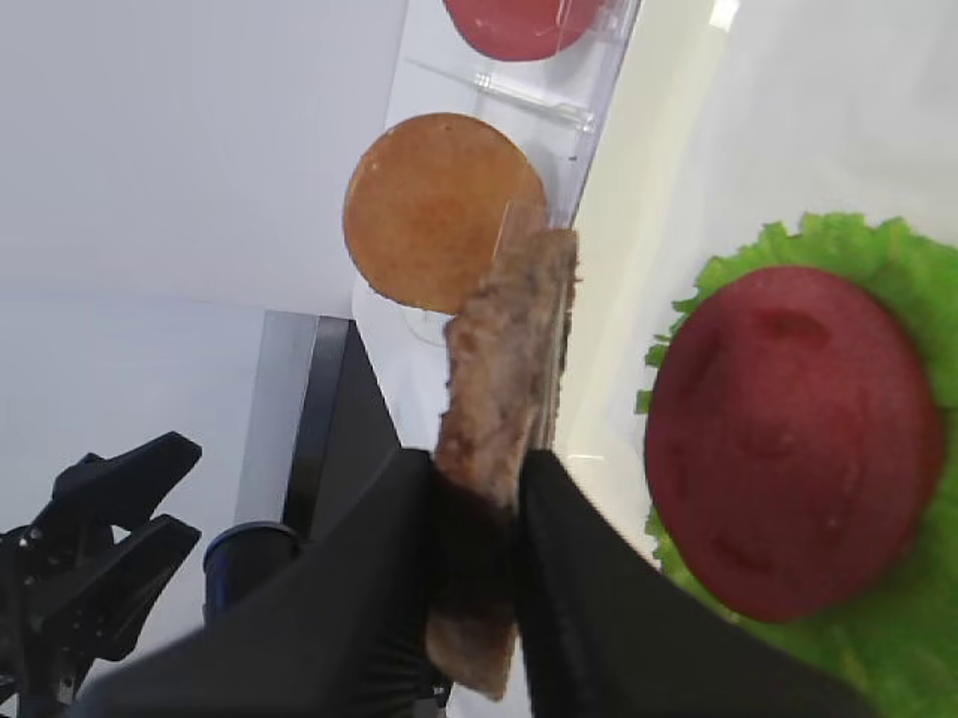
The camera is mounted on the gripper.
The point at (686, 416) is 32 millimeters above the table.
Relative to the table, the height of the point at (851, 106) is 0 millimeters.
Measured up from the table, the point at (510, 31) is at 39 millimeters.
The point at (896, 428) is 28 millimeters above the table.
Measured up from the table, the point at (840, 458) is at 30 millimeters.
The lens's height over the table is 158 millimeters.
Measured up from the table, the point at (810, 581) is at 30 millimeters.
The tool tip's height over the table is 112 millimeters.
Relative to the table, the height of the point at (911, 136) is 0 millimeters.
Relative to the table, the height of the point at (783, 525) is 30 millimeters.
